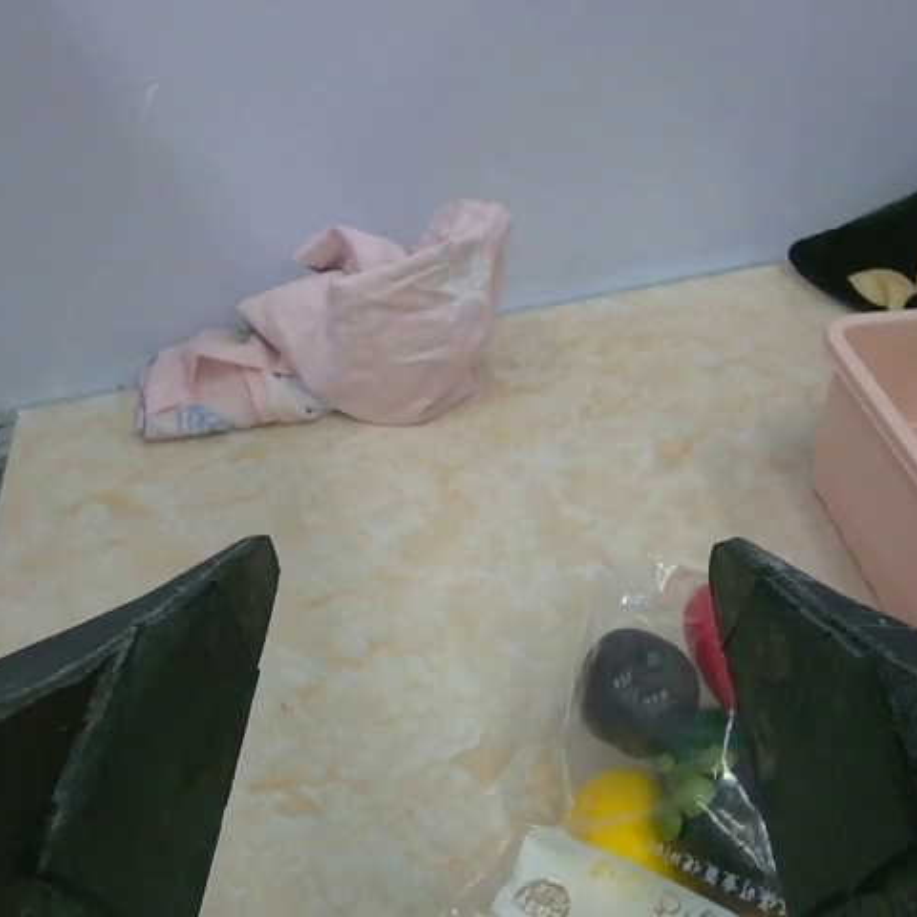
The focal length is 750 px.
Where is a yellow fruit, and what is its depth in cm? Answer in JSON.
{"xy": [614, 810], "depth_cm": 36.8}
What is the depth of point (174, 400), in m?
0.66
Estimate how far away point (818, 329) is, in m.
0.77
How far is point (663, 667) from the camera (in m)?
0.39
